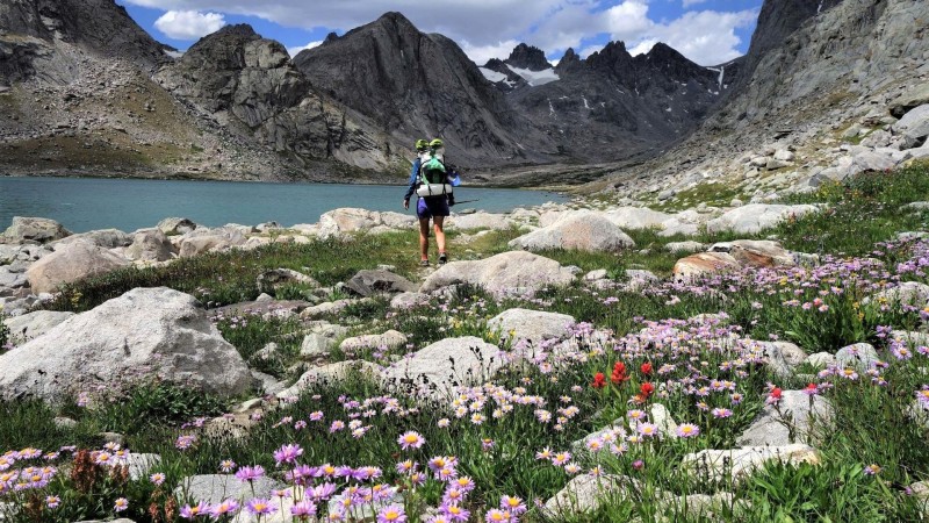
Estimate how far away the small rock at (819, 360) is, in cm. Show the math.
Opposite edges: (805, 361), (834, 358)
True size ~ 26.7 cm
Size in pixels = sqrt((834 - 805)**2 + (361 - 358)**2) = 29 px
Focal length ~ 530 px
Distance = focal length * true size / size in pixels = 530 * 26.7 / 29 = 488.0 cm
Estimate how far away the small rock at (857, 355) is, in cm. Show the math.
Opposite edges: (834, 357), (879, 357)
True size ~ 37.6 cm
Size in pixels = 879 - 834 = 45 px
Distance = focal length * true size / size in pixels = 530 * 37.6 / 45 = 442.8 cm
